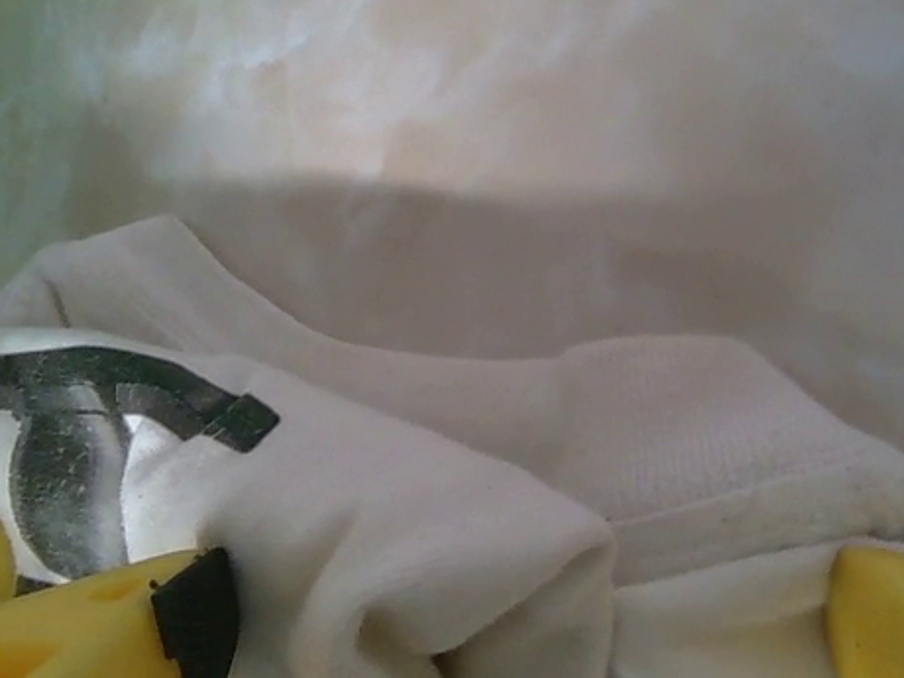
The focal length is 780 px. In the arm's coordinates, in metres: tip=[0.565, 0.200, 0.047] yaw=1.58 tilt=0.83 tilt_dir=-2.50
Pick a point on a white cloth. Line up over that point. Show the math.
White cloth: pixel (728, 484)
Where the gripper would land: (530, 589)
Offset right in the picture ~ 0.019 m
Offset up in the picture ~ 0.012 m
Picture right, in the arm's axes = (cos(yaw), sin(yaw)) = (cos(1.58), sin(1.58)) = (-0.009, 1.000)
Picture up, in the arm's axes = (-sin(yaw), cos(yaw)) = (-1.000, -0.009)
Move = offset right * picture right + offset up * picture up = 0.019 * (-0.009, 1.000) + 0.012 * (-1.000, -0.009) = (-0.012, 0.019) m
Target = tip + move = (0.565, 0.200) + (-0.012, 0.019) = (0.553, 0.219) m
Distance to move = sqrt((-0.012)**2 + 0.019**2) = 0.022 m
Already lined up (within 0.02 m)? 0.022 >= 0.02, so no
